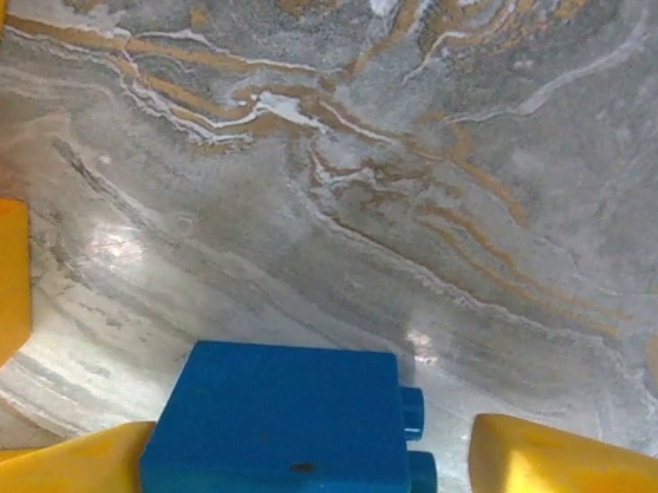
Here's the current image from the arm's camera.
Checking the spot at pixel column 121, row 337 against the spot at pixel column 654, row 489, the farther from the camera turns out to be the spot at pixel column 121, row 337.
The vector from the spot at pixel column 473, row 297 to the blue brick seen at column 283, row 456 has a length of 1.7 in.
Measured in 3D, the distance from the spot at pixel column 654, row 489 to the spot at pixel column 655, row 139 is 2.0 in.
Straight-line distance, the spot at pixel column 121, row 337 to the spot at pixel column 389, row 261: 2.1 in.
